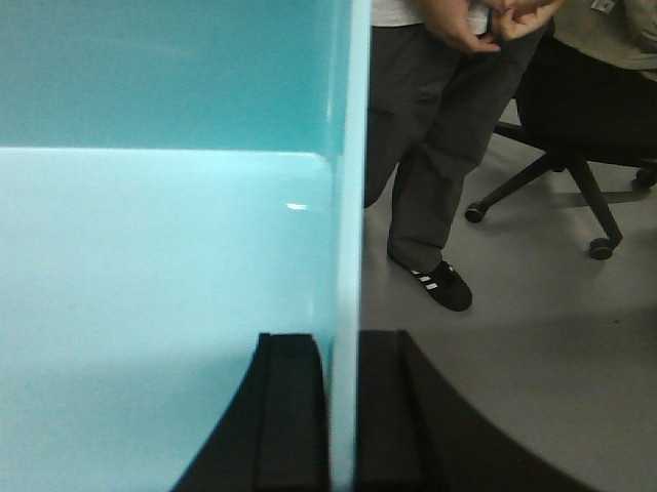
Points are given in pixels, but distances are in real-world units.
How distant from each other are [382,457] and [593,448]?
50.87 inches

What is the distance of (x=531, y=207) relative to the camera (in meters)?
1.646

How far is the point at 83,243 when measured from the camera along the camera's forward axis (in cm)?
22.5

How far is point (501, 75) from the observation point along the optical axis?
0.960 metres

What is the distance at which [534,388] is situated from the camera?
1.230m

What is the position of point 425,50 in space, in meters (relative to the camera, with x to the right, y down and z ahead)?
(0.158, -0.290, 0.826)

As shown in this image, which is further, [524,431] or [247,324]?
[524,431]

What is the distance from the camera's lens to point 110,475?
0.618 ft

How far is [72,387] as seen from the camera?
203mm

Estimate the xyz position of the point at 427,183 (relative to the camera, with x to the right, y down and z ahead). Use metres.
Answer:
(0.246, -0.112, 1.250)

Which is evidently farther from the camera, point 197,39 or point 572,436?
point 572,436

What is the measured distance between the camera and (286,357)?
100 mm

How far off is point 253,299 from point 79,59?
0.125 metres

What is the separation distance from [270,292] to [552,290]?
53.90 inches

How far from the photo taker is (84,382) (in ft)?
0.671

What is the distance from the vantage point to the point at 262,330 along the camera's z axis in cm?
22.0

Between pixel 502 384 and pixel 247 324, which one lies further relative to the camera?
pixel 502 384

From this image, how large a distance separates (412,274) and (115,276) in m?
1.304

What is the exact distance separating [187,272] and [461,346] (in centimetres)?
118.8

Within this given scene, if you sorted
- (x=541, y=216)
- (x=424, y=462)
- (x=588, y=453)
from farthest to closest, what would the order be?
(x=541, y=216) → (x=588, y=453) → (x=424, y=462)

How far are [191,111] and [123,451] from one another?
0.145 meters

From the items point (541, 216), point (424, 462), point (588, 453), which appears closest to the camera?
point (424, 462)

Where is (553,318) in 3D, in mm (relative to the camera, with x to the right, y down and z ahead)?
(603, 238, 1363)
